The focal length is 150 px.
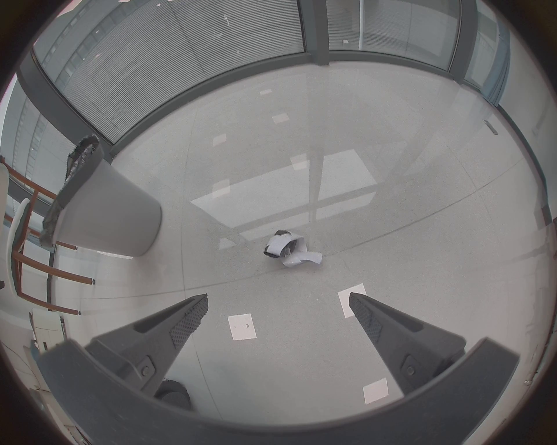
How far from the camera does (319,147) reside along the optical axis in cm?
30.5

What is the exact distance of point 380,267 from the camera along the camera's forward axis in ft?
0.670

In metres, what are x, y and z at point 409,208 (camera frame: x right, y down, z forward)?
(0.245, -0.027, 0.223)

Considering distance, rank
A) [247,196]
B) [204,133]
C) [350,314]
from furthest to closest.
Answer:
[204,133]
[247,196]
[350,314]

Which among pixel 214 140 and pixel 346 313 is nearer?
pixel 346 313

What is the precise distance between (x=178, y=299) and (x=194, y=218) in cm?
17.3

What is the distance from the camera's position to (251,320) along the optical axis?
8.46 inches

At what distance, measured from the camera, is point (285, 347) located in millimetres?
191

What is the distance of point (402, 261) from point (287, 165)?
28.0cm

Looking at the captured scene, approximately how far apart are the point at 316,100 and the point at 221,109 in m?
0.345

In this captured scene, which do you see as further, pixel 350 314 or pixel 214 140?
pixel 214 140

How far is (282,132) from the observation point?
0.343m

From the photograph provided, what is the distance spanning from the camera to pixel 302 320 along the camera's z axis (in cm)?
20.2

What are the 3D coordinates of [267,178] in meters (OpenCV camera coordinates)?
(-0.022, -0.092, 0.300)

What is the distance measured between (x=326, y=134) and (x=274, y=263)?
31.1cm

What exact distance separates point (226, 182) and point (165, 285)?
0.267 m

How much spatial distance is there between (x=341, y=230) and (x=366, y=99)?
0.449 m

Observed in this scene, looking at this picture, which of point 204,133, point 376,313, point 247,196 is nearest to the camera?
point 376,313

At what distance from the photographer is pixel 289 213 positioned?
265 millimetres

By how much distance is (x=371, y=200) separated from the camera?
243 millimetres

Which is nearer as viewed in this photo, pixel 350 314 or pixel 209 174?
pixel 350 314

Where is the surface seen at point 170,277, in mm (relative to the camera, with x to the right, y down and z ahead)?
(-230, 116, 269)

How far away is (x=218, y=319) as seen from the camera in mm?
224
